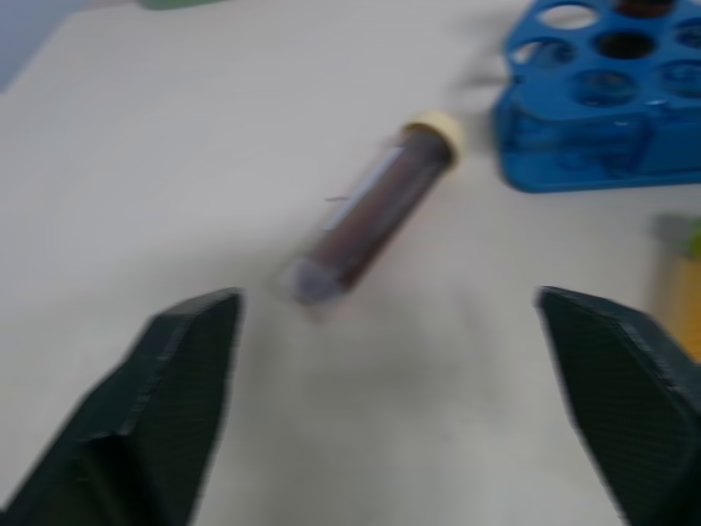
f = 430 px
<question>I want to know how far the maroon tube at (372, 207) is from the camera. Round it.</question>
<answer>0.19 meters</answer>
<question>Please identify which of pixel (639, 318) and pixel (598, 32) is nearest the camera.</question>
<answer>pixel (639, 318)</answer>
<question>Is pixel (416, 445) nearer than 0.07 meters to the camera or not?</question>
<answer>no</answer>
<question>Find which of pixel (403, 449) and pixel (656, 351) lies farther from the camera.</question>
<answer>pixel (403, 449)</answer>
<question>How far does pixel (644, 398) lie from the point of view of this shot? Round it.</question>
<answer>0.07 meters</answer>
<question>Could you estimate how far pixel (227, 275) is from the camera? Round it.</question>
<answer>0.20 meters</answer>
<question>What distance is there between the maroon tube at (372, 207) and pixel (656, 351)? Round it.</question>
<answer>0.14 meters</answer>
